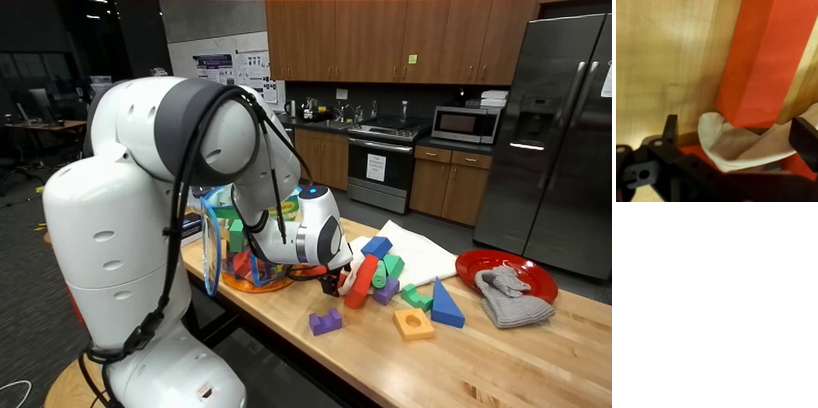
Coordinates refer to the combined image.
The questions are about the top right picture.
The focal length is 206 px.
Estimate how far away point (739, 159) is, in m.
0.160
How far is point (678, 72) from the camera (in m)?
0.160
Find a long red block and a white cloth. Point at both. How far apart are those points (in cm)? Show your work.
Long red block: pixel (769, 67), depth ~ 13.9 cm
White cloth: pixel (738, 142), depth ~ 17.8 cm
Offset across the image ~ 6.0 cm
Depth offset = 17.8 - 13.9 = 3.9 cm
Distance = sqrt(offset across the image**2 + depth offset**2) = sqrt(6.0**2 + 3.9**2) = 7.2 cm
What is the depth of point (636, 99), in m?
0.160
